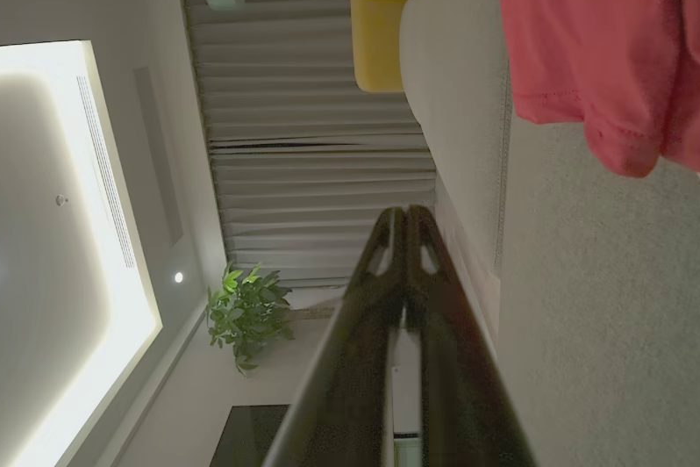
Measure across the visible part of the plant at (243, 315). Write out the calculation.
Physical size ≈ 69.6 cm
Opposite edges: (211, 341), (281, 286)
Size in the image = √((281 - 211)² + (341 - 286)²) = 89 px
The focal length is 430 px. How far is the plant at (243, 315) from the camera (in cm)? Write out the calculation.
Distance = focal length × physical size / size in the image = 430 × 69.6 / 89 = 336.3 cm
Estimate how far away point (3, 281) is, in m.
2.241
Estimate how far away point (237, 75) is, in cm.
357.1
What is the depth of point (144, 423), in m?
2.867
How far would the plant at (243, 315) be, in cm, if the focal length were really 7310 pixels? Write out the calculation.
Distance = focal length × physical size / size in the image = 7310 × 69.6 / 89 = 5716.6 cm
